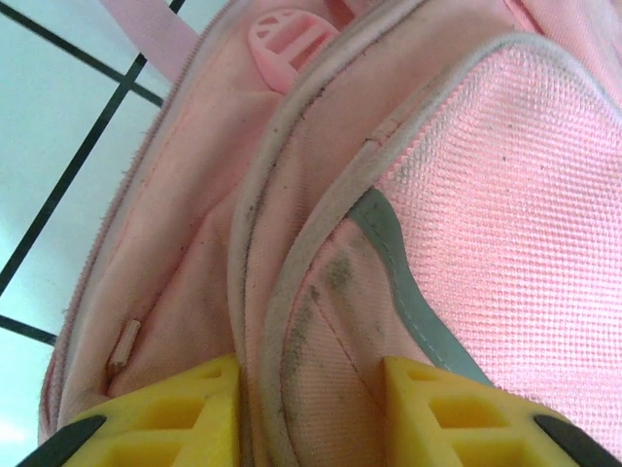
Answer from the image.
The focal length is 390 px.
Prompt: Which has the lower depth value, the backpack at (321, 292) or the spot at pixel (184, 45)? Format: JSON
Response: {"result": "backpack at (321, 292)"}

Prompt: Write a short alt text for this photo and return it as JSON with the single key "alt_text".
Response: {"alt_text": "A worn pink fabric bag with grey trim on a pale tiled floor, with yellow gripper fingers at the bottom edge."}

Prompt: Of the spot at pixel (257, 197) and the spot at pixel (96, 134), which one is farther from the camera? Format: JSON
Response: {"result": "spot at pixel (96, 134)"}

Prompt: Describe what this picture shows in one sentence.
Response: A soft pink bag with grey edging, a mesh-textured panel and some dark smudges lies on light tiles with dark grout lines, while two yellow gripper fingers reach in from below.

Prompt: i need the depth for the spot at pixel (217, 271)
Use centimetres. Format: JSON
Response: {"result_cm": 8.5}

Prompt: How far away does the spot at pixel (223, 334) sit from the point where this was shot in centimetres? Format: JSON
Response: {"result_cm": 8.5}

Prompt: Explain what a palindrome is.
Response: A palindrome is a word or phrase that reads the same forwards and backwards, such as "level".

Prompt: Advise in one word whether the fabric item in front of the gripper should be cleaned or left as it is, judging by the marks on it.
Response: Cleaned

